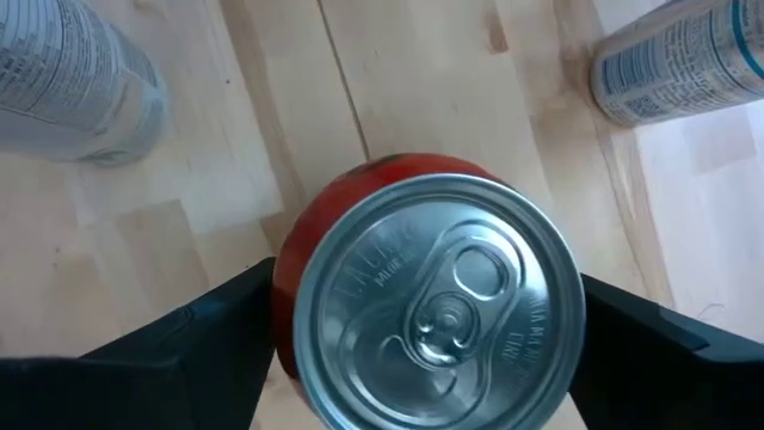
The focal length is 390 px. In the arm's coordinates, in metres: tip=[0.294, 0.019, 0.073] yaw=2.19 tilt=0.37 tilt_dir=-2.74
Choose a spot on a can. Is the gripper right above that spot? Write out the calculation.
Can: at (431, 314)
Where the gripper would land: (417, 277)
Offset right in the picture ≈ -0.003 m
Offset up in the picture ≈ -0.001 m
Picture right, in the arm's axes = (cos(yaw), sin(yaw)) = (cos(2.19), sin(2.19)) = (-0.580, 0.814)
Picture up, in the arm's axes = (-sin(yaw), cos(yaw)) = (-0.814, -0.580)
Move = offset right × picture right + offset up × picture up = -0.003 × (-0.580, 0.814) + (-0.001) × (-0.814, -0.580) = (0.003, -0.002) m
New position = tip + move = (0.294, 0.019) + (0.003, -0.002) = (0.297, 0.017) m
Length of the move = √(0.003² + (-0.002)²) = 0.004 m
Lined up (within 0.02 m)? 0.004 < 0.02, so yes
